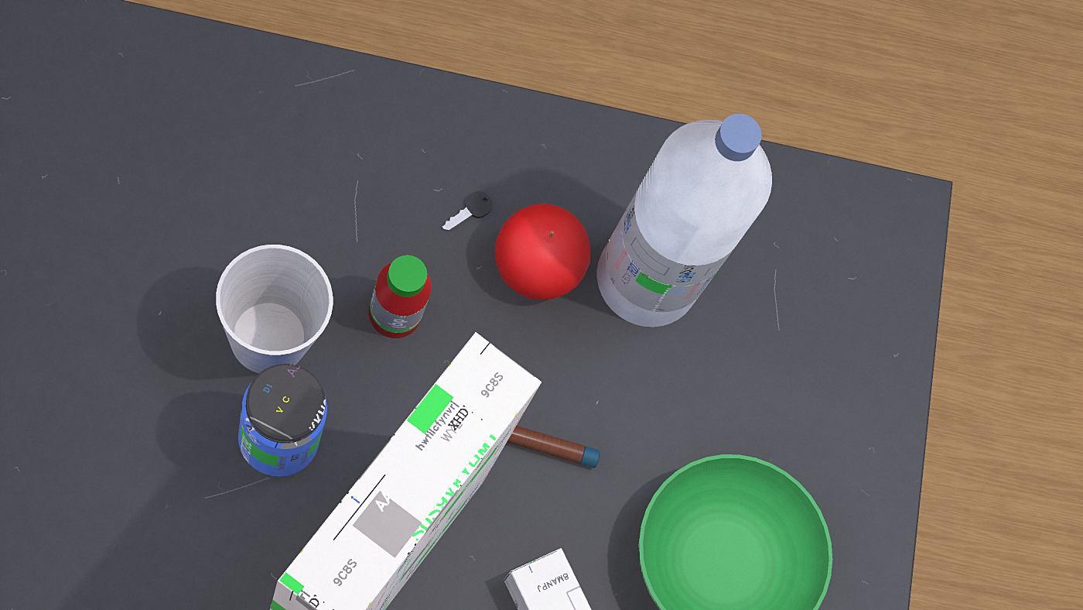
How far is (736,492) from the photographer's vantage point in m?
1.757

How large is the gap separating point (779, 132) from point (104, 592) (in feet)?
4.314

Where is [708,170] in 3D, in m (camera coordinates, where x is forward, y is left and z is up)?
(1.554, -0.120, 0.096)

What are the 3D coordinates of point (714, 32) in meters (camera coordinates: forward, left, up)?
(2.756, -0.220, 0.346)

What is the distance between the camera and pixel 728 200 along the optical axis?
1.567 metres

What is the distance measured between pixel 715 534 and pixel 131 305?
0.505m

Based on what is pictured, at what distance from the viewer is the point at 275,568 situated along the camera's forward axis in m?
1.689

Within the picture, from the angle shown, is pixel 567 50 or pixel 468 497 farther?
pixel 567 50

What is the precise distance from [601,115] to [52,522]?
572mm

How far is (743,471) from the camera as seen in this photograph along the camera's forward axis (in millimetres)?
1746

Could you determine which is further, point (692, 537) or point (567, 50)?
point (567, 50)

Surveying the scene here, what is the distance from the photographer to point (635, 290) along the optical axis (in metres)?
1.740

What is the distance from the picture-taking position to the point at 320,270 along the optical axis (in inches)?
65.70

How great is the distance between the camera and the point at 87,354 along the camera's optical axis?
171.8 centimetres

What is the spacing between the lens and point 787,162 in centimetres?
187.3

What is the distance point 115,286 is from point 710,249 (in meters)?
0.483

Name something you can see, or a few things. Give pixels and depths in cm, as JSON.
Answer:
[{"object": "cup", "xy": [273, 305], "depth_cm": 175.2}, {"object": "bottle", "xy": [684, 220], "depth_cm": 158.6}]
